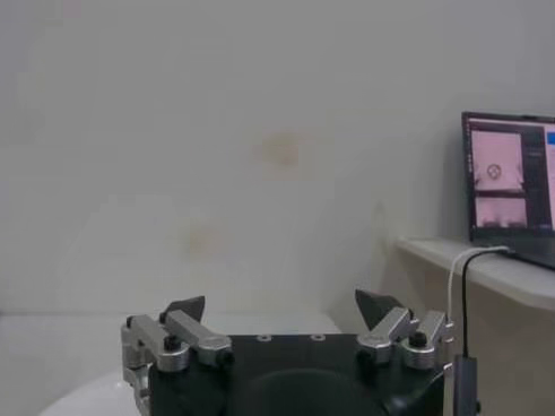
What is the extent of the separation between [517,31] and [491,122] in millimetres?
205

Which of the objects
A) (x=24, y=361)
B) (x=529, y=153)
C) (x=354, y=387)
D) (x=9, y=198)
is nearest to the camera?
(x=354, y=387)

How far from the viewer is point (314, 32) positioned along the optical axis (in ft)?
2.309

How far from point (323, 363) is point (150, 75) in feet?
2.126

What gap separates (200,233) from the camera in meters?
0.697

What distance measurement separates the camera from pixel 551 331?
77.0 centimetres

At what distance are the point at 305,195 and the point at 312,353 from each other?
57.6 cm

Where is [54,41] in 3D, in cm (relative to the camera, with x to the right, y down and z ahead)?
(-39.1, -29.2, 64.0)

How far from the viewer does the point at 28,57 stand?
63.5 centimetres

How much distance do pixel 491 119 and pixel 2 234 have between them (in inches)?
36.98

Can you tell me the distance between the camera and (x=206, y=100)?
68.2 cm

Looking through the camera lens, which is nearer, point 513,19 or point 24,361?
point 24,361

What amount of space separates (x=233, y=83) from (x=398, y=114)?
326 millimetres

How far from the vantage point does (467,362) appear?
474 millimetres

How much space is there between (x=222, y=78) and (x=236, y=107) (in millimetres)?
59

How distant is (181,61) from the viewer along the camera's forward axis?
67.1 centimetres

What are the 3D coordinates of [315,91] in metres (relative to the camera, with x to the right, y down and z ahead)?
(0.072, -0.221, 0.711)

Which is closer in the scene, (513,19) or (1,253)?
(1,253)

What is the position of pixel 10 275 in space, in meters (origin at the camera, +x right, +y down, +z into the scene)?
(-0.484, 0.122, 0.651)

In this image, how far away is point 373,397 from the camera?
129 mm

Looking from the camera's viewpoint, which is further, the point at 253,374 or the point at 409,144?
the point at 409,144

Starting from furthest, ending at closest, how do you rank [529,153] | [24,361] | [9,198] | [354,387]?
[529,153] → [9,198] → [24,361] → [354,387]

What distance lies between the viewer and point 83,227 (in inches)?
26.17
